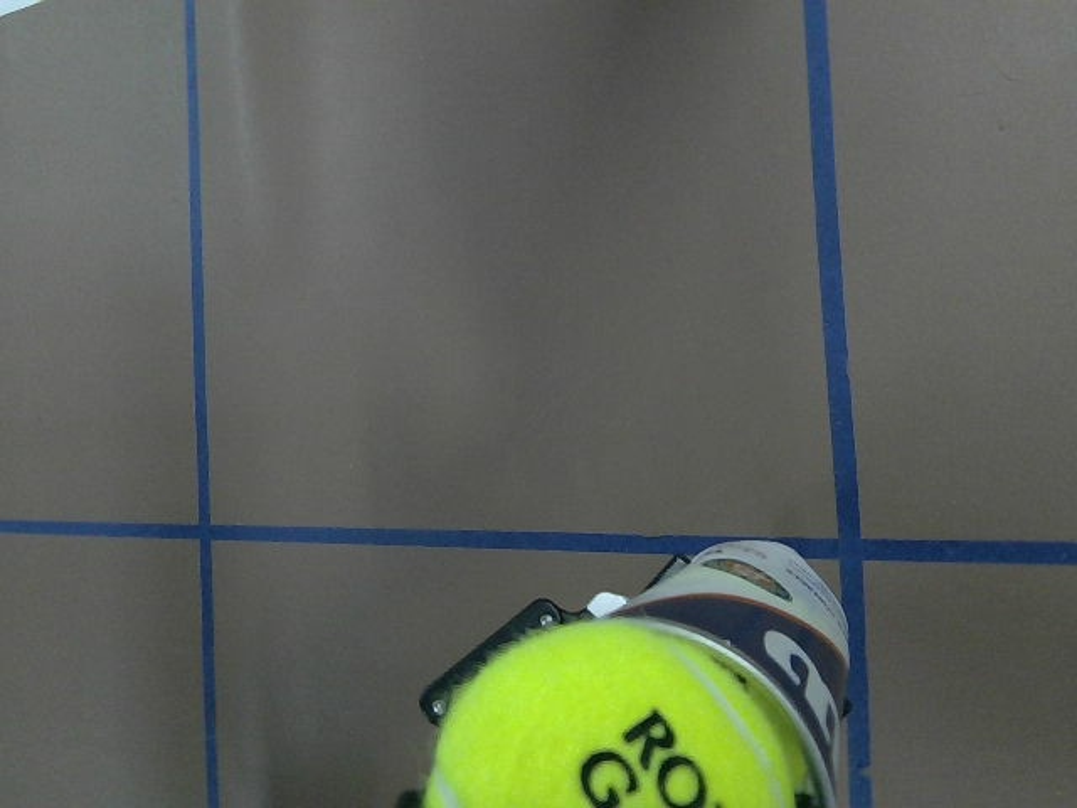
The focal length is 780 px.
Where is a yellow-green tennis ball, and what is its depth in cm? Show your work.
Pixel: (599, 714)
Endpoints: (450, 713), (779, 713)
Span in pixels = 779 - 450 = 329 px
Actual span ≈ 5.9 cm
Depth = focal length · actual span / span in pixels = 780 · 5.9 / 329 = 14.0 cm
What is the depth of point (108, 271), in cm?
55.5
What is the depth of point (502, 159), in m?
0.43
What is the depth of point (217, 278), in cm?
51.5
